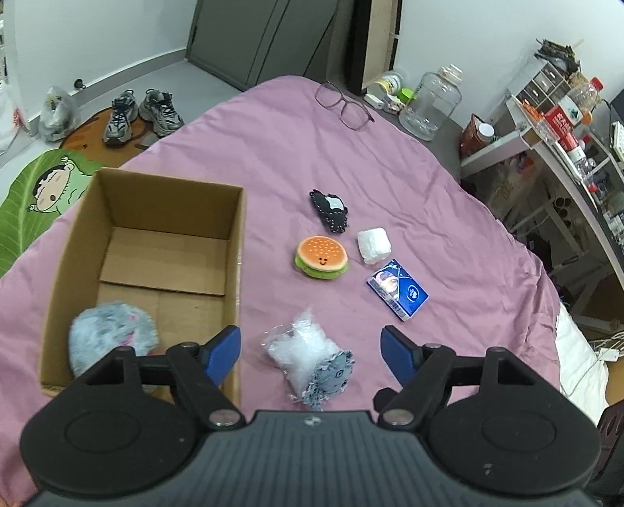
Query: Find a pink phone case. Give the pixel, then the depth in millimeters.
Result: can't see any pink phone case
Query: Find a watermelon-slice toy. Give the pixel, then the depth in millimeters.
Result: not in the image
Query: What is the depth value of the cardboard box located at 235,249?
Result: 255mm
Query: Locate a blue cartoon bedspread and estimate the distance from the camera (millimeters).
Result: not in this picture
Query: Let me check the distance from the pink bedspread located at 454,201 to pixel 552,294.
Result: 381mm
